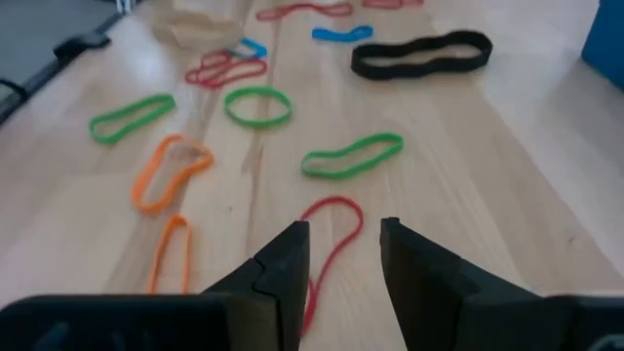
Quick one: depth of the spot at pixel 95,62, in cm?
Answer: About 35.3cm
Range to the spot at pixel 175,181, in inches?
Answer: About 8.4in
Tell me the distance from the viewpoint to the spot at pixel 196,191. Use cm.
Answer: About 21.1cm
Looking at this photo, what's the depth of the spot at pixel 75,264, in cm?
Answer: About 17.7cm
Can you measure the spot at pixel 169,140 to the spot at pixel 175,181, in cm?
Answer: About 4.8cm
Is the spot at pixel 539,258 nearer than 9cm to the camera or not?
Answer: No
